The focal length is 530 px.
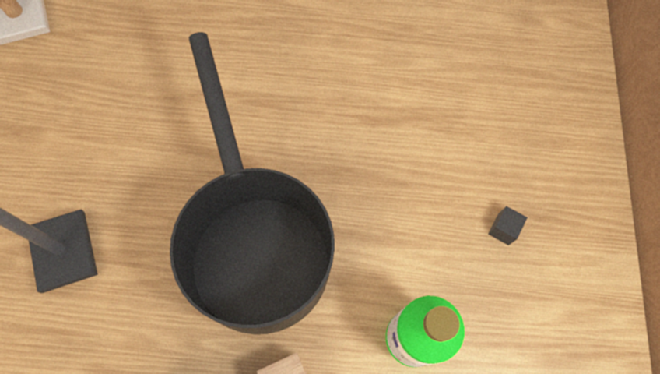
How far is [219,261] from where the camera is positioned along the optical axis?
25.06 inches

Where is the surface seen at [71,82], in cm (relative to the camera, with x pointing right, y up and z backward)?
(-34.8, 14.1, -72.0)

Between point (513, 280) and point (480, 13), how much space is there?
391mm

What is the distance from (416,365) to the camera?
561 millimetres

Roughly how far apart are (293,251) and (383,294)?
4.65 inches

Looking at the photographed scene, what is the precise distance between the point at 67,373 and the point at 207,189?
258 mm

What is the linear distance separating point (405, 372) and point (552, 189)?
29.8 centimetres

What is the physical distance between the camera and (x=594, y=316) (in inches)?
24.82

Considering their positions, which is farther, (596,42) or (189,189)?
(596,42)

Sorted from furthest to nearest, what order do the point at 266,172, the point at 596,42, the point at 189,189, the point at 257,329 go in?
the point at 596,42 > the point at 189,189 > the point at 266,172 > the point at 257,329

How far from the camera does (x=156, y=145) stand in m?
0.691

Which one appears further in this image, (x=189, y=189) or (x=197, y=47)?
(x=189, y=189)

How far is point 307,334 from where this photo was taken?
24.16 inches

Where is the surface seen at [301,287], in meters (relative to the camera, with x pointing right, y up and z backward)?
(-0.033, -0.119, -0.628)

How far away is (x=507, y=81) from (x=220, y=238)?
0.442 metres

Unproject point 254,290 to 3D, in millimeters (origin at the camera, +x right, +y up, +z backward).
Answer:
(-88, -121, -626)

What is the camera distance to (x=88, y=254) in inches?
24.56

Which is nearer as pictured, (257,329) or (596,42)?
(257,329)

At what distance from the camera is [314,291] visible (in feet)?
2.058

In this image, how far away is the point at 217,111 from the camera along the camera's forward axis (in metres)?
0.591

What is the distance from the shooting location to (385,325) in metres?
0.620

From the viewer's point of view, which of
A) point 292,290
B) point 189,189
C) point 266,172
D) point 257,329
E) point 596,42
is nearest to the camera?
point 257,329

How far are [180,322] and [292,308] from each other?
130 mm
